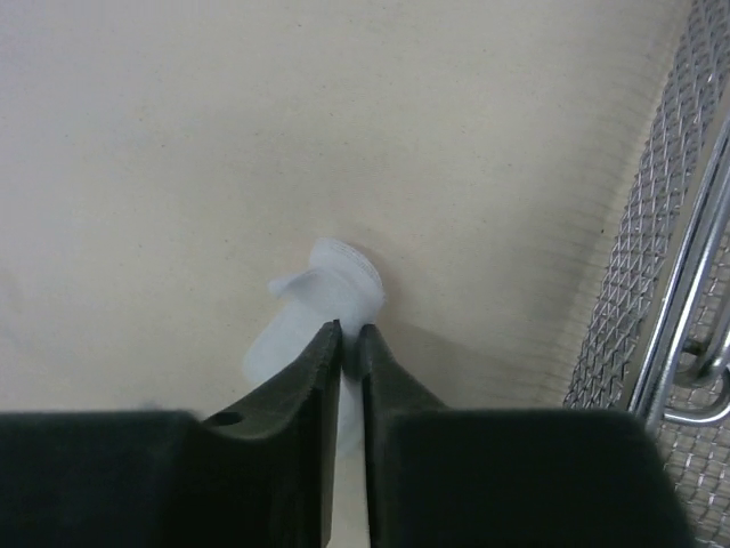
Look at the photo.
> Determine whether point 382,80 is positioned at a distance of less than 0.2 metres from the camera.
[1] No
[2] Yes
2
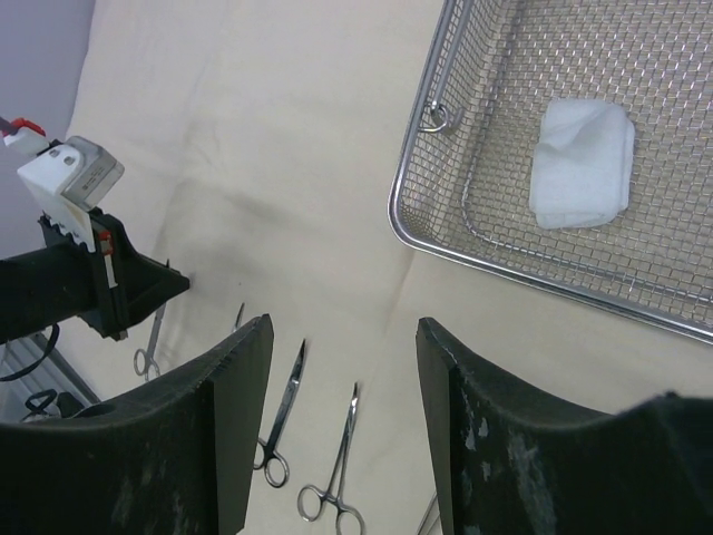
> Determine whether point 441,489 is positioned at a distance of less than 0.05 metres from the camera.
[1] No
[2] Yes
1
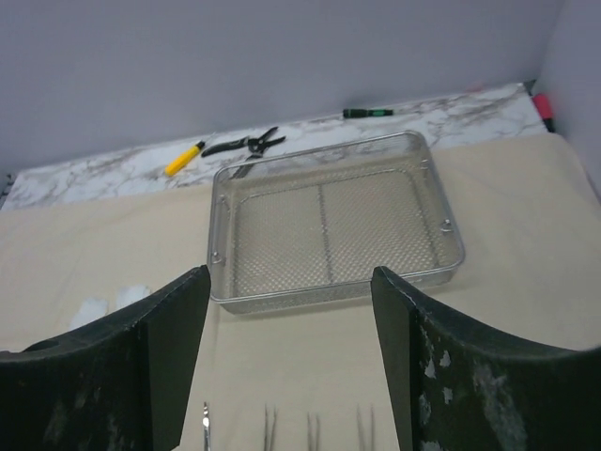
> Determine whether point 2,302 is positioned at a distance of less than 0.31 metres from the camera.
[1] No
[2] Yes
1
